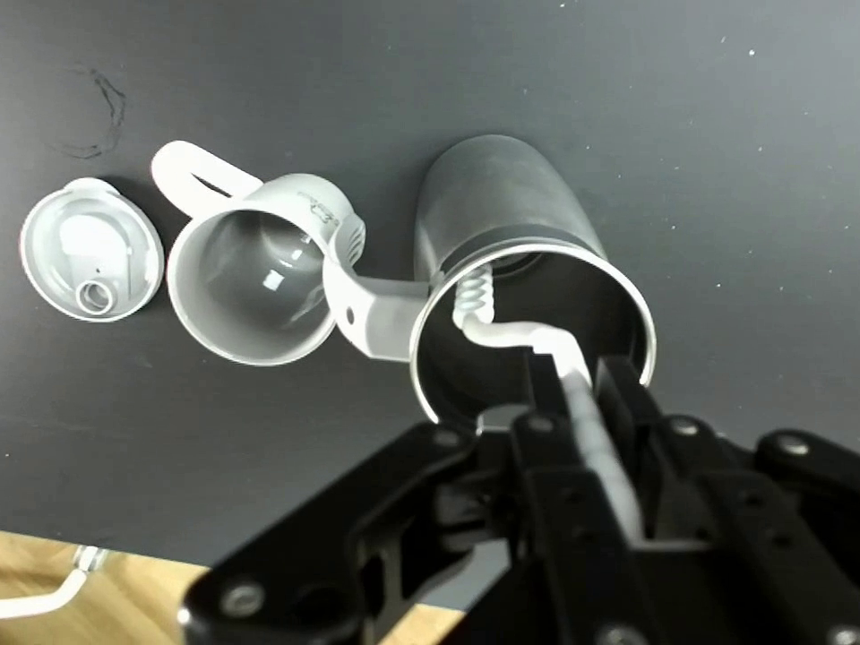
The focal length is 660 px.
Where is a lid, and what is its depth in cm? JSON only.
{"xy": [92, 246], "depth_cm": 42.7}
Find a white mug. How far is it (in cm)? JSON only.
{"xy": [252, 269], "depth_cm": 38.0}
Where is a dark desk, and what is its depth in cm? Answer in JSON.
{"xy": [823, 269], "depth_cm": 46.1}
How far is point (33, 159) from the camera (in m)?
0.42
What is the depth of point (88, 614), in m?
1.50
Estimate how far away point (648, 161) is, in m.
0.43
